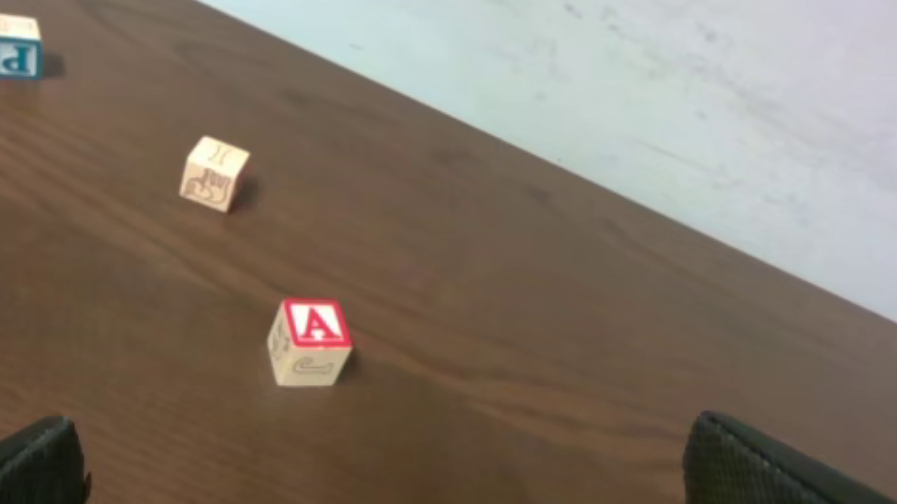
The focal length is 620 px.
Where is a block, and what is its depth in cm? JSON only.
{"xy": [310, 335], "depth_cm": 28.7}
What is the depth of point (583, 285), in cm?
46.3
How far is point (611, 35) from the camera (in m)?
0.56
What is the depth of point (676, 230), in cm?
60.1
